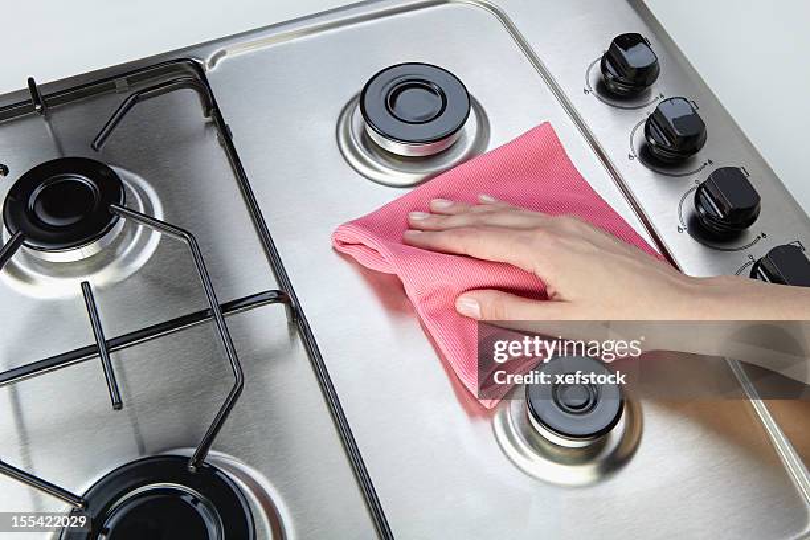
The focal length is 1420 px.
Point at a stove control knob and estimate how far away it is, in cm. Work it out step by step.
Pixel: (727, 203)
Edges: (723, 236), (731, 167)
Size in pixels = √((731 − 723)² + (236 − 167)²) = 69 px
Physical size ≈ 4.1 cm
Distance from the camera = focal length × physical size / size in pixels = 1420 × 4.1 / 69 = 84.4 cm
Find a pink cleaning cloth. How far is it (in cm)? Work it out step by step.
Pixel: (457, 274)
Edges: (404, 285), (576, 171)
Size in pixels = √((576 − 404)² + (285 − 171)²) = 206 px
Physical size ≈ 12.1 cm
Distance from the camera = focal length × physical size / size in pixels = 1420 × 12.1 / 206 = 83.4 cm
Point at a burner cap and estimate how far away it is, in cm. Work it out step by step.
Pixel: (414, 109)
Edges: (360, 107), (469, 110)
Size in pixels = √((469 − 360)² + (110 − 107)²) = 109 px
Physical size ≈ 6.7 cm
Distance from the camera = focal length × physical size / size in pixels = 1420 × 6.7 / 109 = 87.3 cm
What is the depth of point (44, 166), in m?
0.844
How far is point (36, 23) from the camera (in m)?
0.965
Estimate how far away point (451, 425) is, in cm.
78.3
